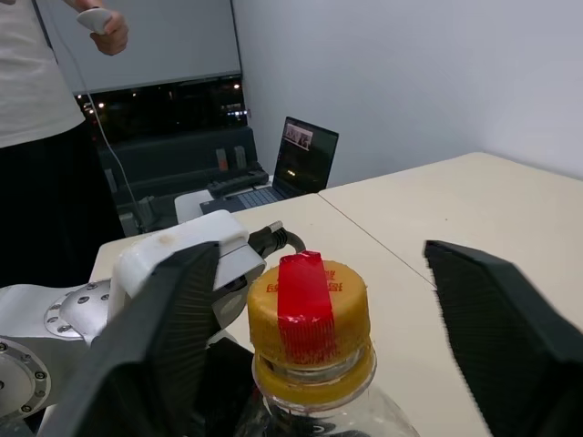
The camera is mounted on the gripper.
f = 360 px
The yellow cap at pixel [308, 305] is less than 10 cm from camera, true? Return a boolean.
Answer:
True
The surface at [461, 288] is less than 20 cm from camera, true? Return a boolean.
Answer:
True
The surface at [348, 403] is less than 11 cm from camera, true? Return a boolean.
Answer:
True
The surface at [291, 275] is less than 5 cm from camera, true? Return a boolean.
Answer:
False
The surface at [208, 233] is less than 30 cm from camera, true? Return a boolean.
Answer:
True
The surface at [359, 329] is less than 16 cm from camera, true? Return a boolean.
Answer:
True
